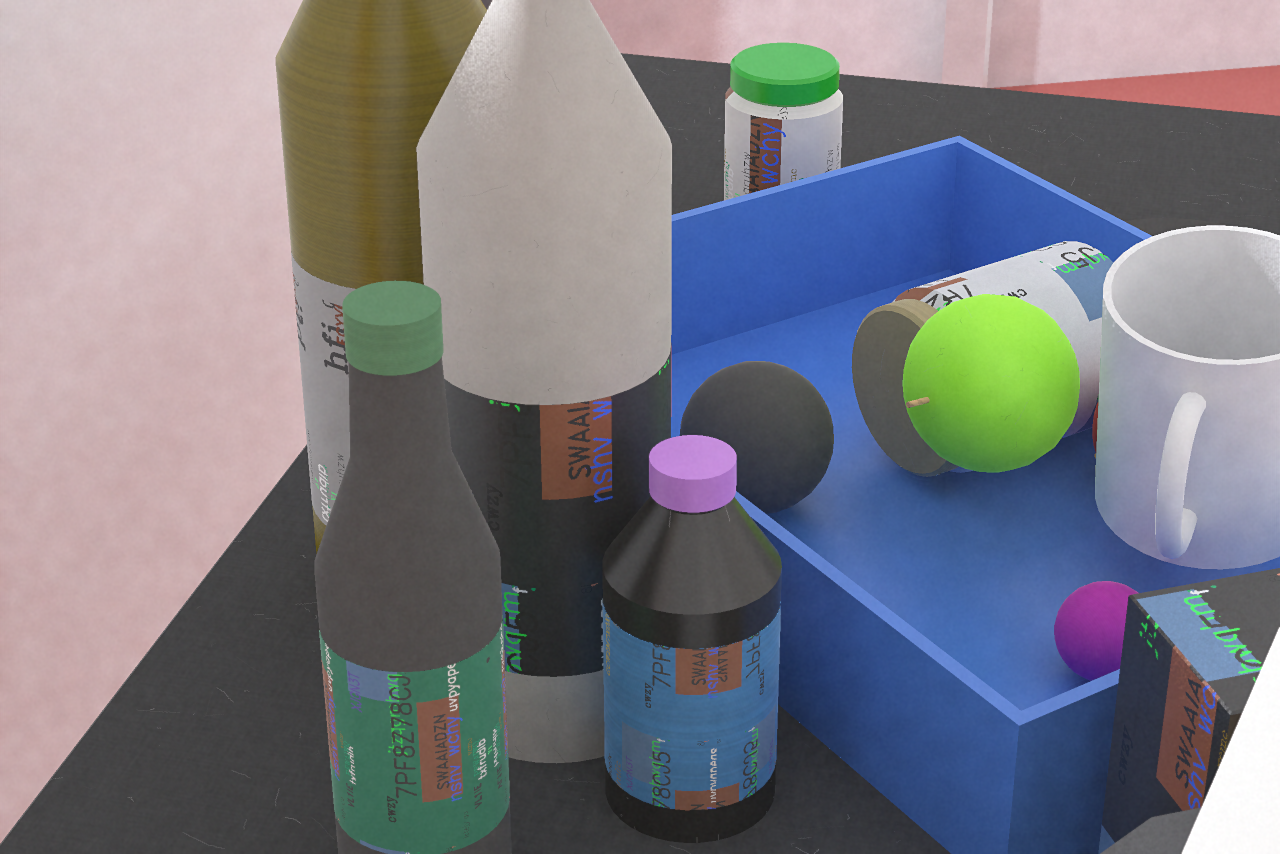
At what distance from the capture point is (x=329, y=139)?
2.908ft

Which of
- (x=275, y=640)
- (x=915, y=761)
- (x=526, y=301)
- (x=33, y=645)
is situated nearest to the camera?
(x=526, y=301)

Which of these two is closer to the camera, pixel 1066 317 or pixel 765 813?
pixel 765 813

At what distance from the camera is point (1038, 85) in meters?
3.89

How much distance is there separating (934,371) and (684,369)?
0.734 feet

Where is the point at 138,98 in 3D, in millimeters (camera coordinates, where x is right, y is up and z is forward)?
(-286, 187, 1381)

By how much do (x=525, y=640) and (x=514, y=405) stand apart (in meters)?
0.10

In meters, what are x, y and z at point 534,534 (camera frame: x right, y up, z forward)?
(-0.038, -0.038, 0.863)

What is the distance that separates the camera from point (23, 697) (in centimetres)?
133.7

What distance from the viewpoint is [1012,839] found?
32.85 inches

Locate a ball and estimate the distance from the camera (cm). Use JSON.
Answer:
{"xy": [766, 430], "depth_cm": 101.9}

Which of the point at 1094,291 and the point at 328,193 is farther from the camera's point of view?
the point at 1094,291

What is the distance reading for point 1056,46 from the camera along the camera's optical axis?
3866 millimetres

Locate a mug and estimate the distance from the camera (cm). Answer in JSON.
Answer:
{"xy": [1192, 400], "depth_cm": 90.2}

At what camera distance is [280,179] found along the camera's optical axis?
5.250 ft

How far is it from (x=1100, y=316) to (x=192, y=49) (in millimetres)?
626

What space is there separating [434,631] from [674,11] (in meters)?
3.03

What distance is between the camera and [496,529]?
866 mm

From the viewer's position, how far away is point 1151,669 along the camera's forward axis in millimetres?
779
